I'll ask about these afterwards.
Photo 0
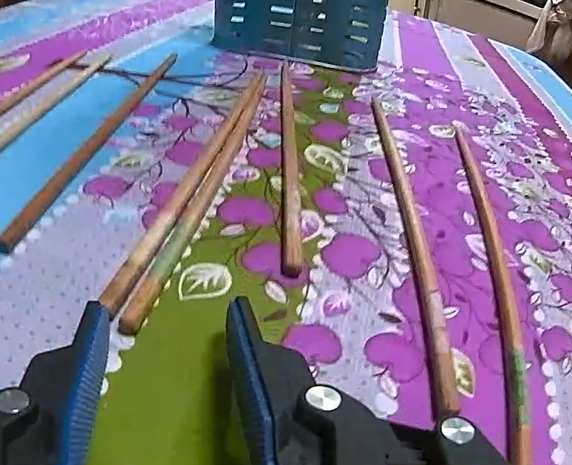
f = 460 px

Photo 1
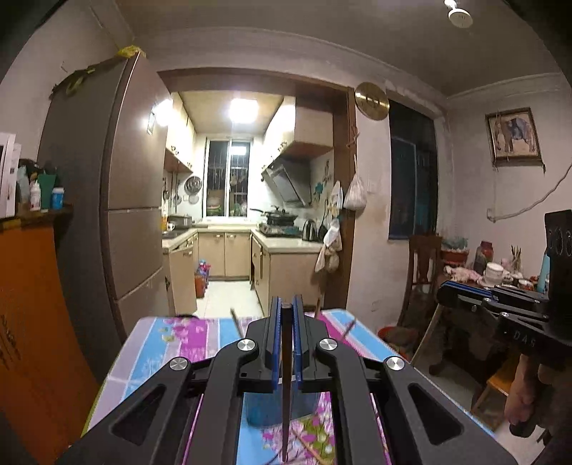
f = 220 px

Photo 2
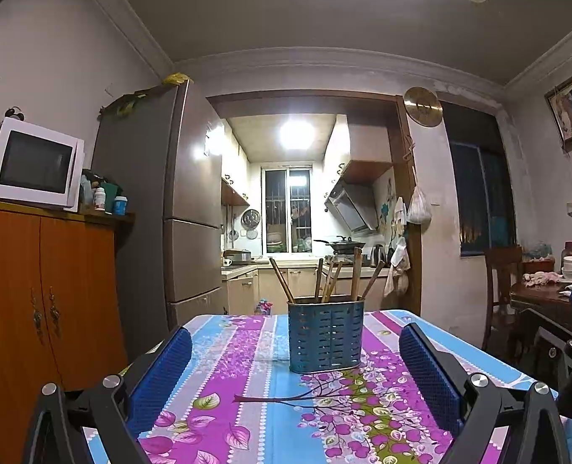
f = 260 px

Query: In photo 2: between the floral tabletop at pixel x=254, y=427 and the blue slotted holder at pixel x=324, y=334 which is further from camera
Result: blue slotted holder
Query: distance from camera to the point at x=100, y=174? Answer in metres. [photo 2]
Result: 1.089
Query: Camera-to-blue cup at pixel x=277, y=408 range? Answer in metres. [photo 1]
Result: 0.297
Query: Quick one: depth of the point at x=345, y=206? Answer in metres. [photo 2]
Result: 2.907
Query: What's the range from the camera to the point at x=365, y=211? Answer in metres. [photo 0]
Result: 0.200
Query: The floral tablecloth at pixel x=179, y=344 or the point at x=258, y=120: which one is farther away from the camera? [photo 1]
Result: point at x=258, y=120
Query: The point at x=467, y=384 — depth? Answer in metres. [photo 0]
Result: 0.134
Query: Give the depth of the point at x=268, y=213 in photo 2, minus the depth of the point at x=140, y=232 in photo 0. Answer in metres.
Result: 3.842
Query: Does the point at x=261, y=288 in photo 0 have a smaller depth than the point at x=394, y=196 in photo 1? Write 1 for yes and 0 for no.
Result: 1
